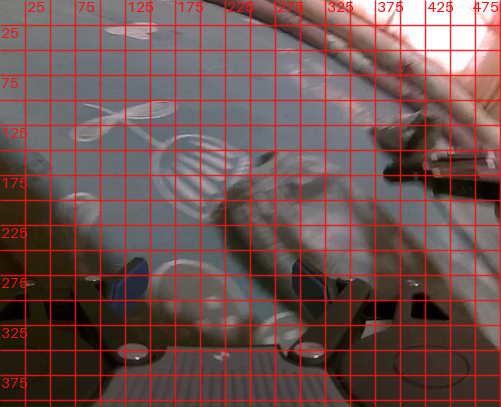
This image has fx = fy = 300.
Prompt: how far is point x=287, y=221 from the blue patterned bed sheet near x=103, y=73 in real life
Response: roughly 10.6 inches

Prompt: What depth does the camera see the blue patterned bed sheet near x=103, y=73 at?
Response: Close to 11.8 inches.

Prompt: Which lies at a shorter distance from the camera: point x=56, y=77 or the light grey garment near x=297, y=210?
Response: It's the light grey garment near x=297, y=210.

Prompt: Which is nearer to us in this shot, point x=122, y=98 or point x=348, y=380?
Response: Point x=348, y=380 is in front.

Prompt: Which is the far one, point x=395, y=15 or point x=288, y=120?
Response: It would be point x=395, y=15.

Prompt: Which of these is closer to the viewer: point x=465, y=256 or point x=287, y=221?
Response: The nearer one is point x=287, y=221.

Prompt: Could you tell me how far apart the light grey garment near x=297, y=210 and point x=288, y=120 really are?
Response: 8.4 inches or so.

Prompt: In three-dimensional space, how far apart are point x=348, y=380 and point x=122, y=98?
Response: The distance is about 12.1 inches.

